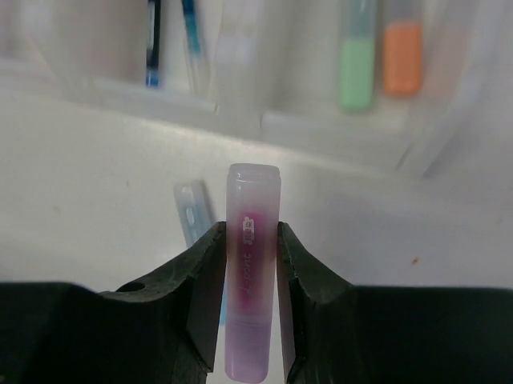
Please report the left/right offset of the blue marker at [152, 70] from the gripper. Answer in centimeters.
8.3 cm to the left or so.
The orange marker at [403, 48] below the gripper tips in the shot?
No.
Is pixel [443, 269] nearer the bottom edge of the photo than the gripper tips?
Yes.
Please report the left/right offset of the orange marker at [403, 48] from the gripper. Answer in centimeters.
9.6 cm to the right or so.
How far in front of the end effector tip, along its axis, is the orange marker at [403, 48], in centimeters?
I'd say 12.1 cm.
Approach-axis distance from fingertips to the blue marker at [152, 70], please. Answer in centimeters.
Roughly 14.9 cm ahead of the tips.
